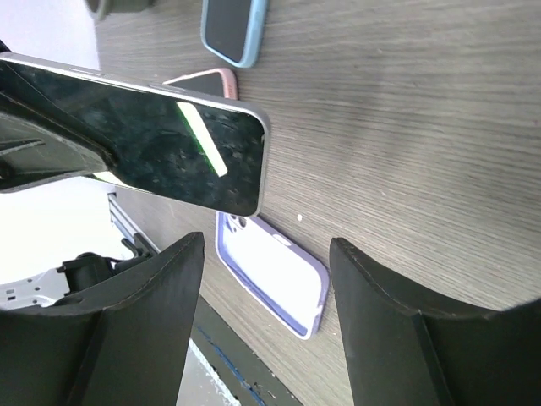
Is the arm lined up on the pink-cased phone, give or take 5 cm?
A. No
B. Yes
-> A
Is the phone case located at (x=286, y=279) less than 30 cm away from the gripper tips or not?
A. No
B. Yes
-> B
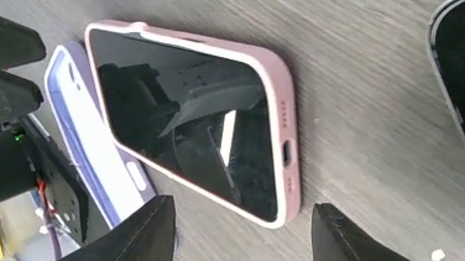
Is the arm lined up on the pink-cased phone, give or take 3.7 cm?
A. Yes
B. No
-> A
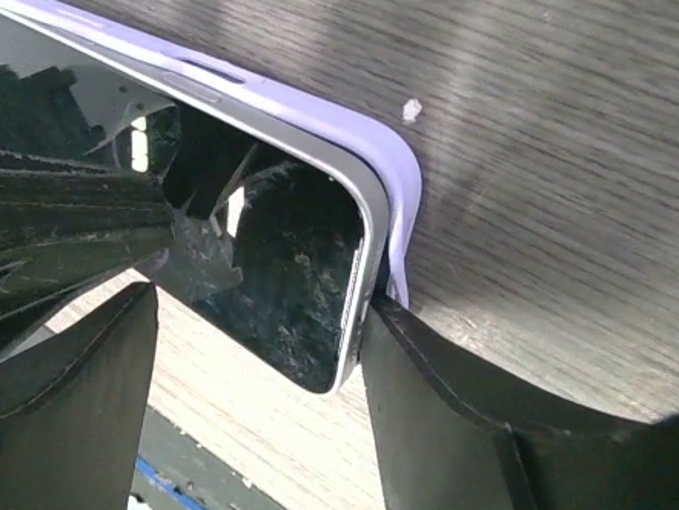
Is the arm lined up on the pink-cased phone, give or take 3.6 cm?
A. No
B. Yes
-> A
